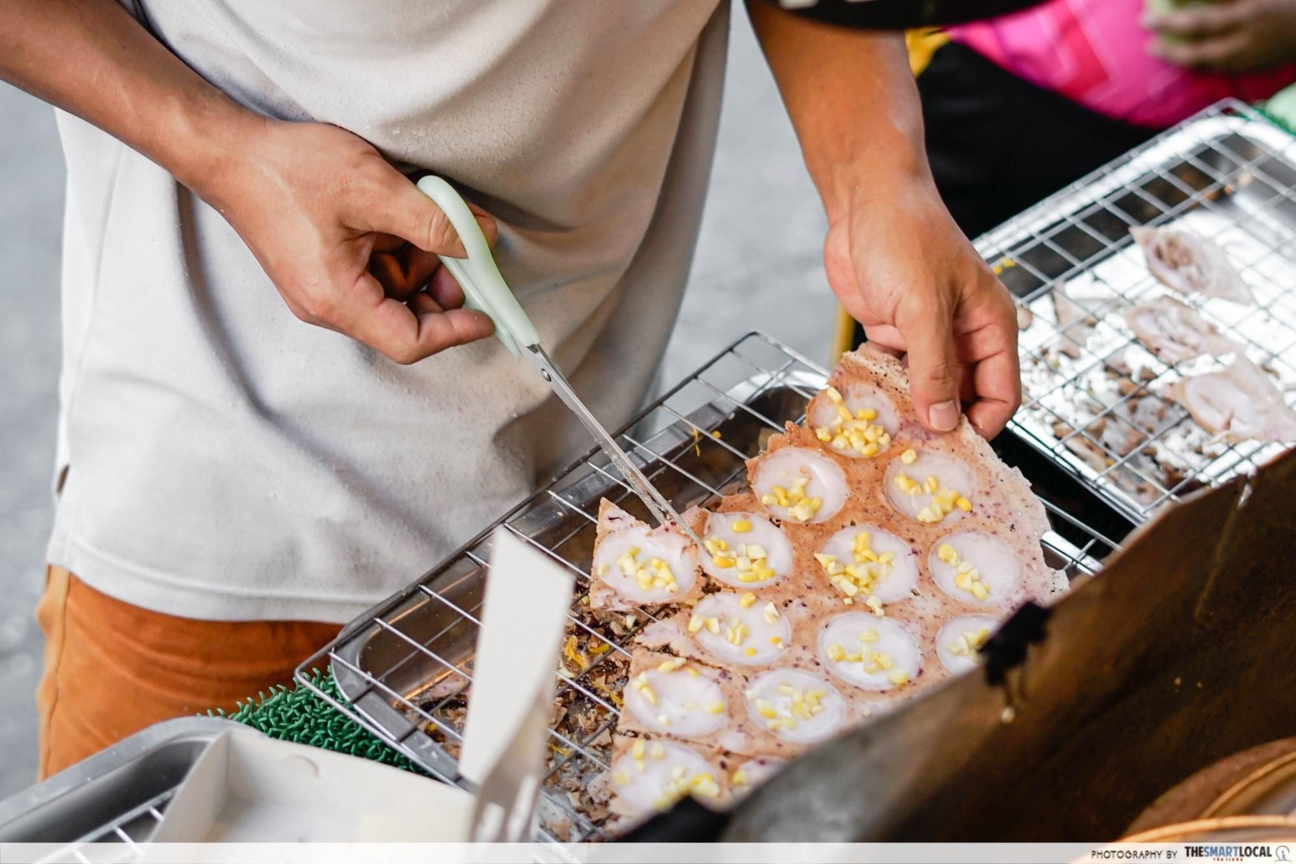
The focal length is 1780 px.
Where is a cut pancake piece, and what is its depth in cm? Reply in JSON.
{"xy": [661, 776], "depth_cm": 79.8}
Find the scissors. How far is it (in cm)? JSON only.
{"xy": [529, 338], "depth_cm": 88.7}
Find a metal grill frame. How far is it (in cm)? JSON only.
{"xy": [659, 463], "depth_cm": 95.3}
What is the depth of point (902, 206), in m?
0.95
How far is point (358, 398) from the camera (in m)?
0.95
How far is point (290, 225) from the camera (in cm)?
87.1
